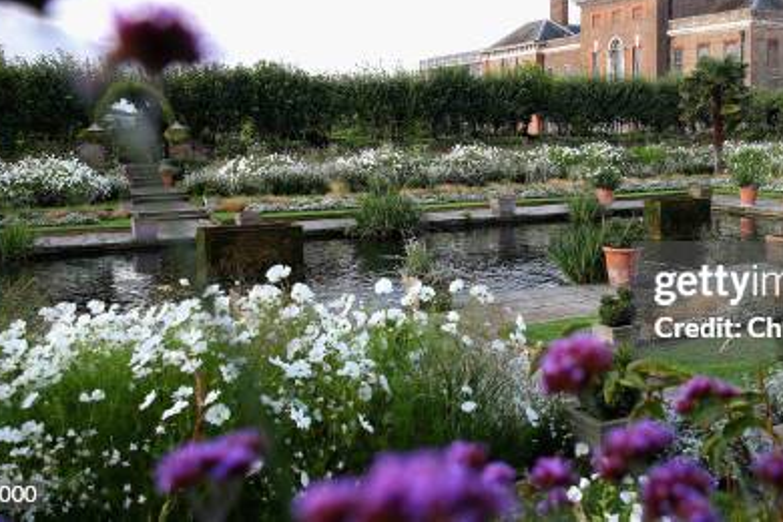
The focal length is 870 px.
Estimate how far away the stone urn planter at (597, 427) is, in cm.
448.4
